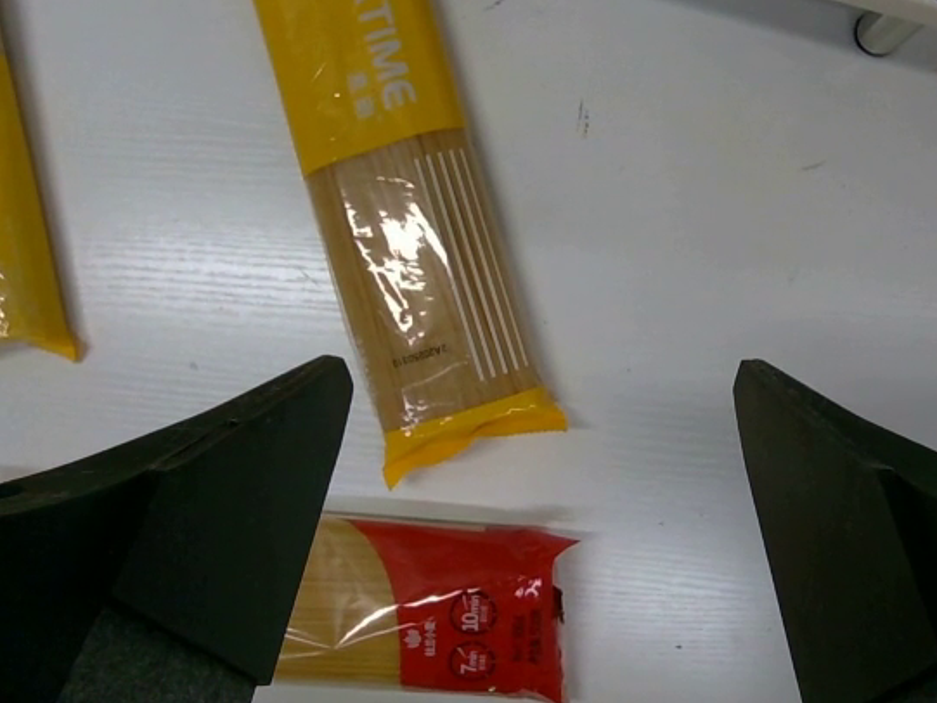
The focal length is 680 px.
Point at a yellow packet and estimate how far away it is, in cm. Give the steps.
Position in the image: (402, 205)
Edge pixels: (316, 209), (475, 161)
Size in the image = √((475 − 316)² + (209 − 161)²) = 166 px
True size ≈ 7.9 cm
Distance from the camera = focal length × true size ÷ size in the image = 680 × 7.9 ÷ 166 = 32.4 cm
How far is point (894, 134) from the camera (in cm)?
35.0
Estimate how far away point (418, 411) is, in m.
0.320
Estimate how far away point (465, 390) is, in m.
0.320
